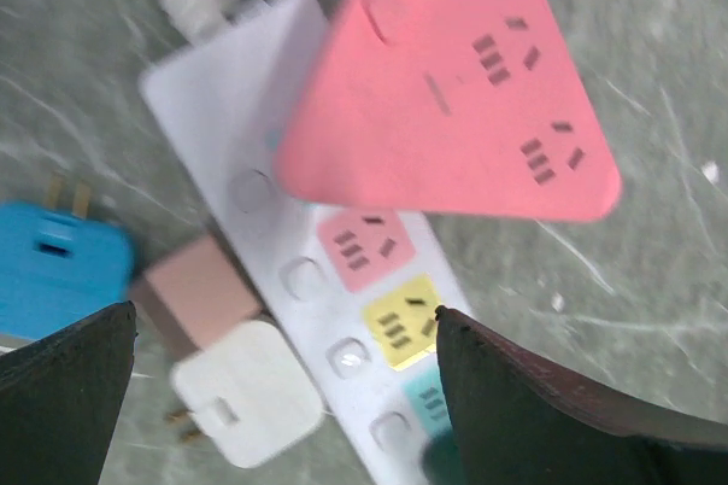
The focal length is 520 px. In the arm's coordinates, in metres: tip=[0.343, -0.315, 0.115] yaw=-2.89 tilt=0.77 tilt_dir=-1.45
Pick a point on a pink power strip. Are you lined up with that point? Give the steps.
Pink power strip: pixel (446, 124)
Spot straight below the gripper: (269, 275)
Gap right in the picture ≈ 0.062 m
Gap up in the picture ≈ 0.060 m
Picture right, in the arm's axes = (cos(yaw), sin(yaw)) = (cos(-2.89), sin(-2.89)) = (-0.969, -0.249)
Picture up, in the arm's axes = (-sin(yaw), cos(yaw)) = (0.249, -0.969)
Move = gap right × picture right + gap up × picture up = 0.062 × (-0.969, -0.249) + 0.060 × (0.249, -0.969) = (-0.045, -0.074) m
New position = tip + move = (0.343, -0.315) + (-0.045, -0.074) = (0.298, -0.389) m
Distance to move = √((-0.045)² + (-0.074)²) = 0.087 m
Lined up (within 0.02 m)? 0.087 ≥ 0.02, so no
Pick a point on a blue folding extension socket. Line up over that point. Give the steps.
Blue folding extension socket: pixel (52, 258)
Spot straight below the gripper: (269, 275)
Gap right in the picture ≈ -0.091 m
Gap up in the picture ≈ 0.006 m
Picture right, in the arm's axes = (cos(yaw), sin(yaw)) = (cos(-2.89), sin(-2.89)) = (-0.969, -0.249)
Picture up, in the arm's axes = (-sin(yaw), cos(yaw)) = (0.249, -0.969)
Move = gap right × picture right + gap up × picture up = -0.091 × (-0.969, -0.249) + 0.006 × (0.249, -0.969) = (0.090, 0.017) m
New position = tip + move = (0.343, -0.315) + (0.090, 0.017) = (0.433, -0.298) m
Distance to move = √(0.090² + 0.017²) = 0.092 m
Already lined up (within 0.02 m)? 0.092 ≥ 0.02, so no
